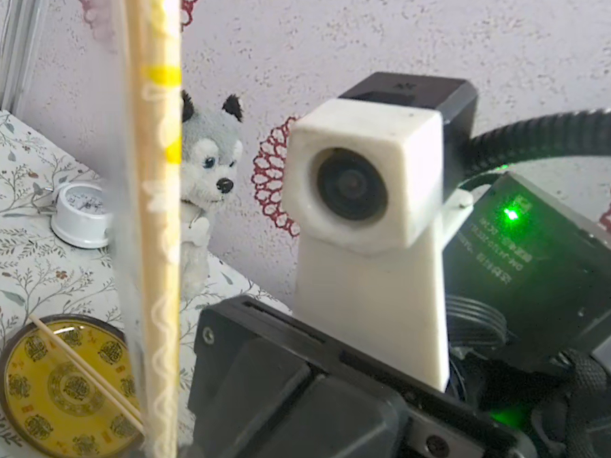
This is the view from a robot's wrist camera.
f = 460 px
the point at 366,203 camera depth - 12.2 centimeters
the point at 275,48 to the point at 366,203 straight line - 55.1 centimeters
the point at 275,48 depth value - 62.3 centimeters
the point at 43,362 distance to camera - 39.0 centimeters
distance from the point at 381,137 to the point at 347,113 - 1.6 centimeters
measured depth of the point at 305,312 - 15.9 centimeters
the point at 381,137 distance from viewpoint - 11.5 centimeters
